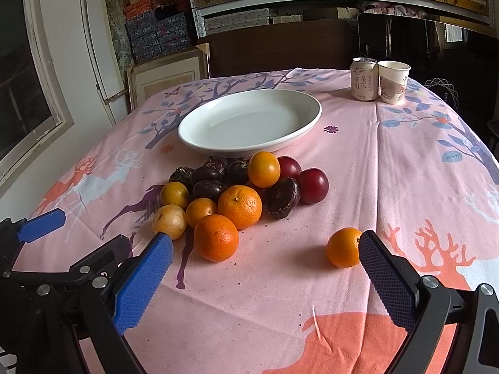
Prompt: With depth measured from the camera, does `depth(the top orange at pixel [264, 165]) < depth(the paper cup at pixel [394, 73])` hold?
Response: Yes.

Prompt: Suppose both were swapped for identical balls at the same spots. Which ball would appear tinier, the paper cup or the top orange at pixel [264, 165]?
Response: The paper cup.

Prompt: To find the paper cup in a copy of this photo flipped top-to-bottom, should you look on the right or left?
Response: Right.

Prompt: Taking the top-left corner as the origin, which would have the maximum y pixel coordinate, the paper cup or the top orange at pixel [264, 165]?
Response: The top orange.

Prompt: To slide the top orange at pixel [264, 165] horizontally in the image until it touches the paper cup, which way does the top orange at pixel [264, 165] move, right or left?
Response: Right.

